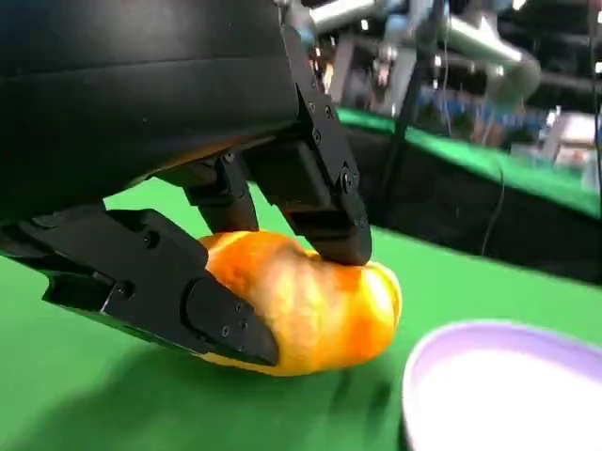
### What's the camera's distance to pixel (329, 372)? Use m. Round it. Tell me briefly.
0.19m, roughly.

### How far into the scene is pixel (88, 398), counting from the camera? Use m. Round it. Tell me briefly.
Somewhere near 0.14m.

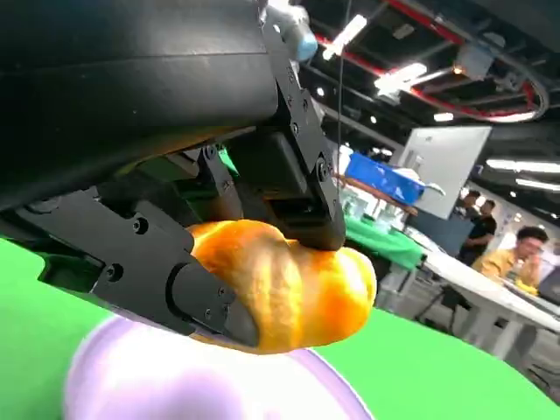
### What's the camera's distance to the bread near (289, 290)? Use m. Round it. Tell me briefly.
0.14m, roughly.

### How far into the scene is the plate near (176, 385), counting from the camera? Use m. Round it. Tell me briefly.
Somewhere near 0.22m.

